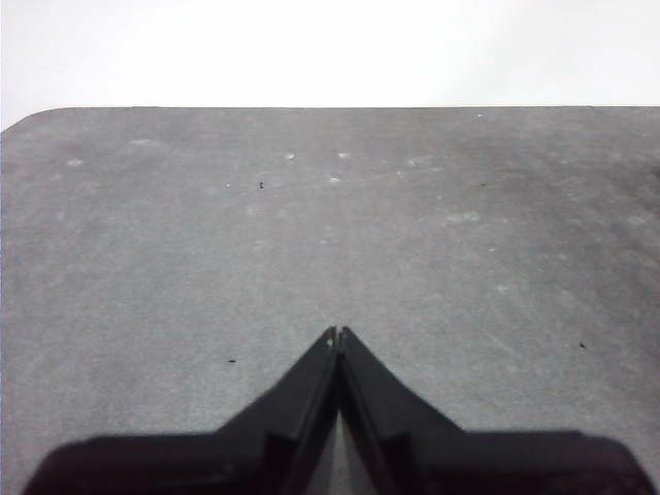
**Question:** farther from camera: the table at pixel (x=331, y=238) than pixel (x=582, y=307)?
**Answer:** Yes.

